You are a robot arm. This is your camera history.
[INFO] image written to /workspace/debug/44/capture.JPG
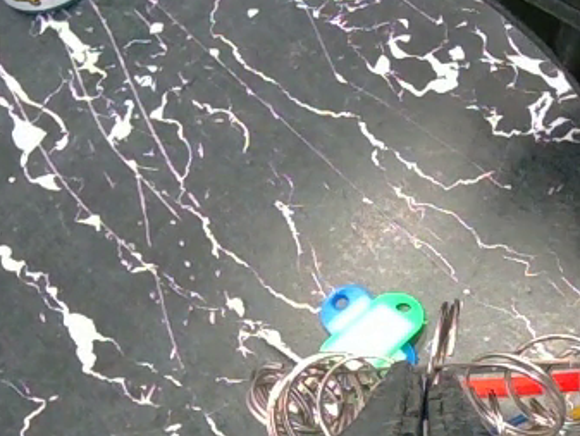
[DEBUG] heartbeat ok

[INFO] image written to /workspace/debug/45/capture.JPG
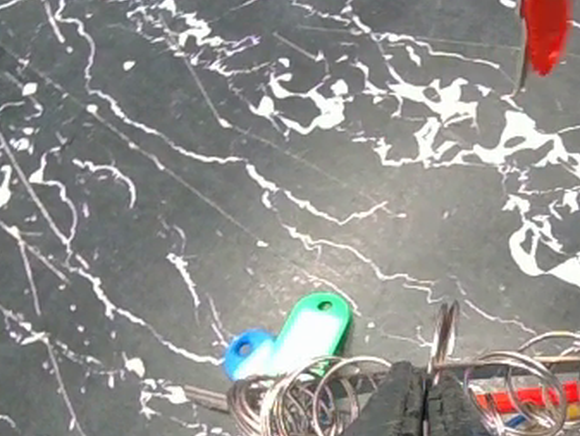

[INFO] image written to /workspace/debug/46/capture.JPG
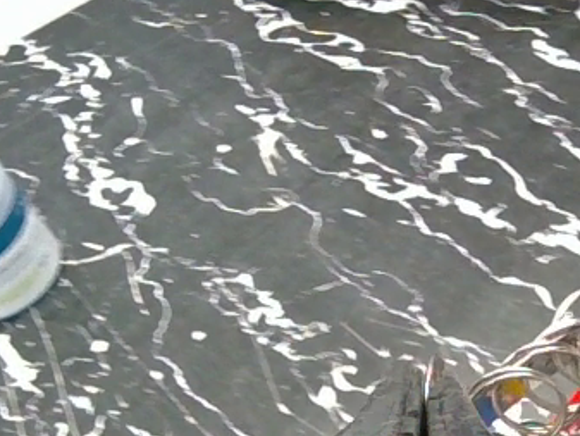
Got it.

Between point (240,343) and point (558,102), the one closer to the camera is point (240,343).
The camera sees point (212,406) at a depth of 13.6 in.
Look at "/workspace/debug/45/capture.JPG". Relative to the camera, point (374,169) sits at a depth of 12.4 in.
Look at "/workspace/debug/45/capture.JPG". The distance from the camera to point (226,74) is 14.1 in.
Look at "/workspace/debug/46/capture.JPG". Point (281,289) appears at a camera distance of 14.9 in.
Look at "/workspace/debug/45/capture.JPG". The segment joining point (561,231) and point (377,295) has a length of 3.0 in.
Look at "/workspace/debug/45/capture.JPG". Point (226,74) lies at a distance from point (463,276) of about 5.8 in.
